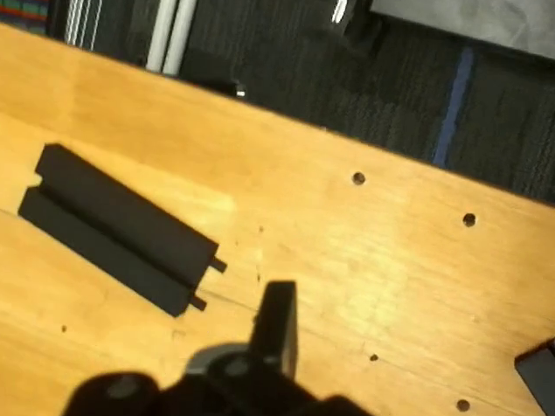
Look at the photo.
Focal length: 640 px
Operator: To approach the grooved black bar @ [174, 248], should a gripper at the image's centre head left or right in the picture?
Robot: left
Operator: Looking at this photo directly, which side of the picture is the grooved black bar on, left or right?
Robot: left
